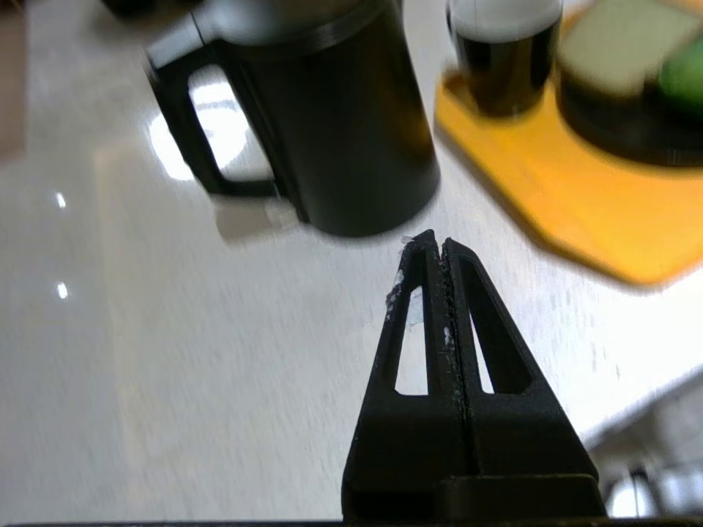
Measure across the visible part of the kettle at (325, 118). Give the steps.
Actual size ≈ 18.9 cm
Edge pixels: (164, 118), (426, 118)
Size in the image = 426 − 164 = 262 px
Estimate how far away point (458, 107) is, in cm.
46.5
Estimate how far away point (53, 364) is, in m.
0.424
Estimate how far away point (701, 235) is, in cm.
37.0
